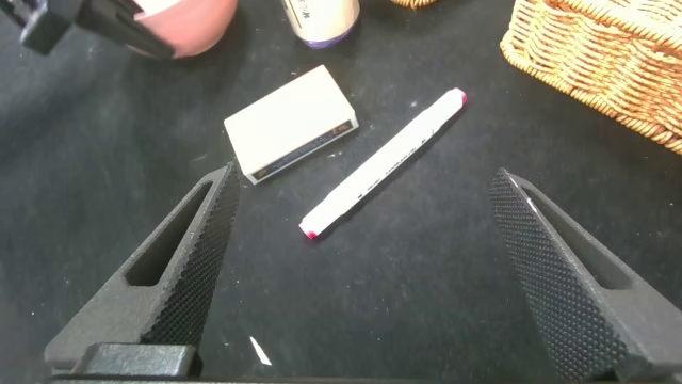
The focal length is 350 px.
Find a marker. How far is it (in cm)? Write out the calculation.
Position in the image: (384, 163)
Edges: (304, 233), (463, 93)
Apparent span = sqrt((463 - 304)^2 + (233 - 93)^2) = 212 px
True span: about 15.0 cm
Depth = focal length * true span / apparent span = 350 * 15.0 / 212 = 24.8 cm
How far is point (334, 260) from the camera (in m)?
0.233
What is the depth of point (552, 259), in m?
0.084
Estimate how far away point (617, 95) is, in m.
0.210
